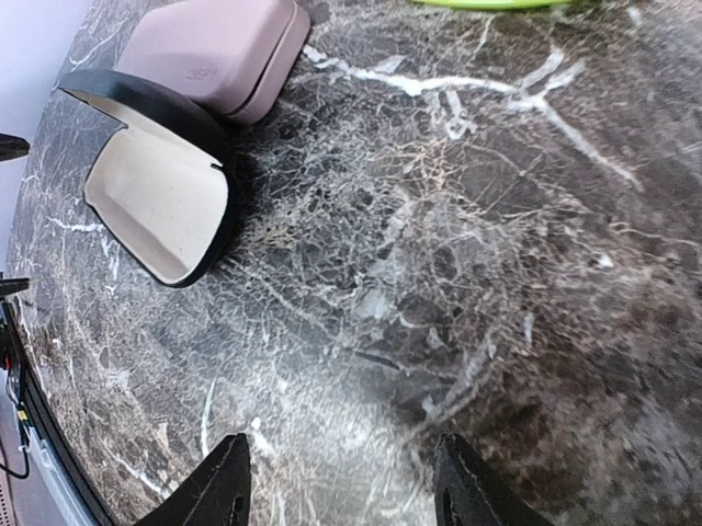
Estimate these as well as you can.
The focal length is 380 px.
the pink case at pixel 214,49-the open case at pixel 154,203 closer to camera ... The pink case.
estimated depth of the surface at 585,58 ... 0.10 m.
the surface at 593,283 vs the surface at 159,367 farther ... The surface at 159,367.
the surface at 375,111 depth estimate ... 0.14 m.
